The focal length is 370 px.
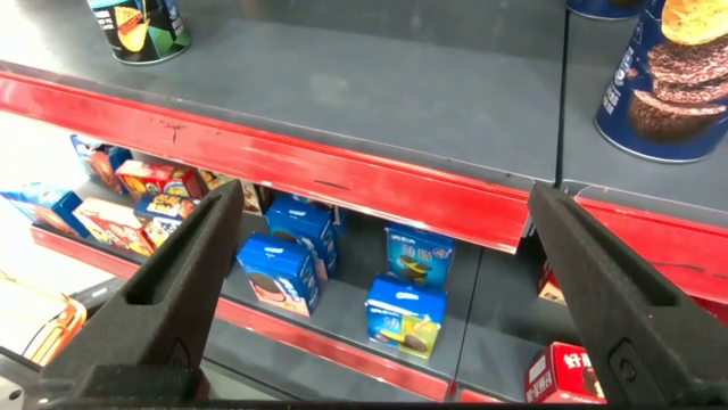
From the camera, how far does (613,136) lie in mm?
230

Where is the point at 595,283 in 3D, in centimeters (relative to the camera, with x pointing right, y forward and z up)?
(5.5, 8.8, -1.9)

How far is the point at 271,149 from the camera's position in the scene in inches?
10.54

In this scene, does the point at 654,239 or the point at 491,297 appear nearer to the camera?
the point at 654,239

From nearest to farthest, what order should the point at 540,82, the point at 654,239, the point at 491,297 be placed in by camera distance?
the point at 654,239
the point at 540,82
the point at 491,297

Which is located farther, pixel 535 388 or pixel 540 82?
pixel 535 388

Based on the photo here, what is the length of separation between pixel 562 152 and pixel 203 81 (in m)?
0.27

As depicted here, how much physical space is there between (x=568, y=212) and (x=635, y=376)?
0.143ft

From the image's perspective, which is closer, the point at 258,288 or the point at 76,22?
the point at 76,22

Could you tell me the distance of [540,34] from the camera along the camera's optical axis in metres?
0.32

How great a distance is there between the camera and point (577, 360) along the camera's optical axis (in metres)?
0.44

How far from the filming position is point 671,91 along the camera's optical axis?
7.58 inches

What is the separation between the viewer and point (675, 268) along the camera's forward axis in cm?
20.6

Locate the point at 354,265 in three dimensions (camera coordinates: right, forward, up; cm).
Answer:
(-1.1, 65.3, -10.9)

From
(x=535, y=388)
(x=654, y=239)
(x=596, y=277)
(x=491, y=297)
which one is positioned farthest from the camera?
(x=491, y=297)

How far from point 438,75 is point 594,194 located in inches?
5.68

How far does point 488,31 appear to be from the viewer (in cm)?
33.2

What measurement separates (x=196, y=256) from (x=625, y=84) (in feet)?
0.78

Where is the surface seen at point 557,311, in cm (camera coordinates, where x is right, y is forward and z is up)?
(30.8, 58.1, -16.9)

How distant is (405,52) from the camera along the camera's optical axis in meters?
0.32

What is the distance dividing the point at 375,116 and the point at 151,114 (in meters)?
0.17

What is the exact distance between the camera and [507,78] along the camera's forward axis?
28.6cm

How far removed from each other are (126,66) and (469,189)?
12.11 inches
